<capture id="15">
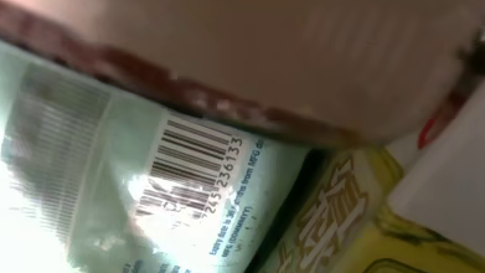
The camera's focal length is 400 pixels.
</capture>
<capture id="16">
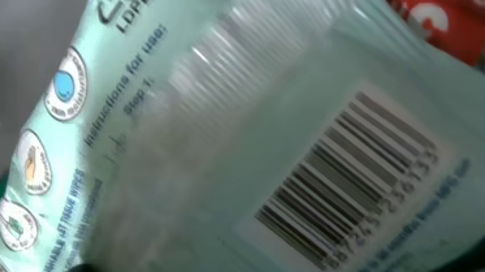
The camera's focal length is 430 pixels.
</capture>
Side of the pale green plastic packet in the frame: right.
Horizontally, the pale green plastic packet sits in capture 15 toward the left.
